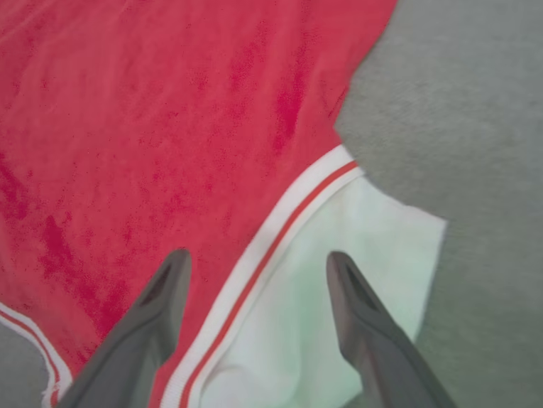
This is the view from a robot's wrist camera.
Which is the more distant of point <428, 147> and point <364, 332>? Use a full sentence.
Ranking point <428, 147> and point <364, 332> by depth, the farther comes out as point <428, 147>.

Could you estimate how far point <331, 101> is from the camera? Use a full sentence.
The range from the camera to point <331, 101> is 0.181 meters.

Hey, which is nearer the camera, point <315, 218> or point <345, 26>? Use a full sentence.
Measured from the camera, the closer of point <315, 218> and point <345, 26> is point <315, 218>.

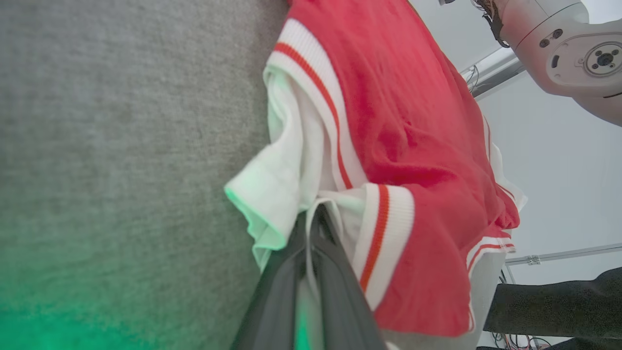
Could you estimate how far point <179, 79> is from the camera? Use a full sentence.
The range from the camera to point <179, 79> is 0.066 meters.

